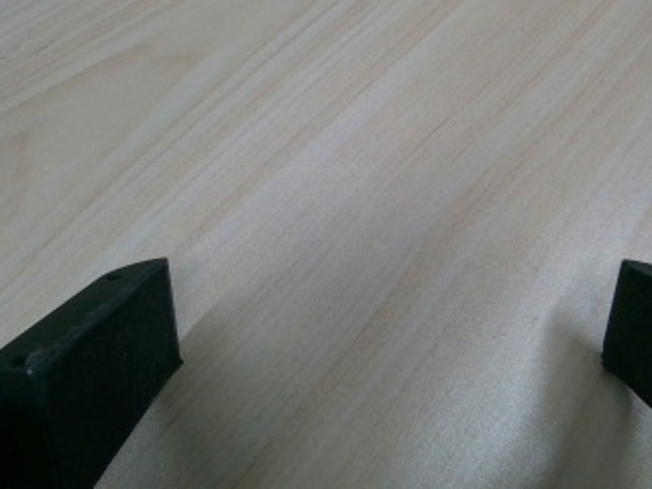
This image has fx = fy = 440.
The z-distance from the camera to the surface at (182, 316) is 10.5 cm.
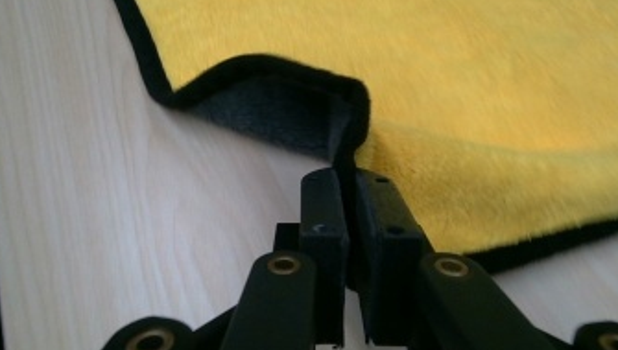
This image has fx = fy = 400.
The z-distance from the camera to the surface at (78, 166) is 15.7 cm.
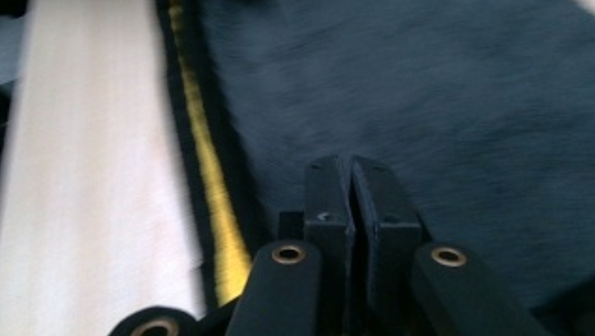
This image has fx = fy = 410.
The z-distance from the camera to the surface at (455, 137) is 11.0 cm.
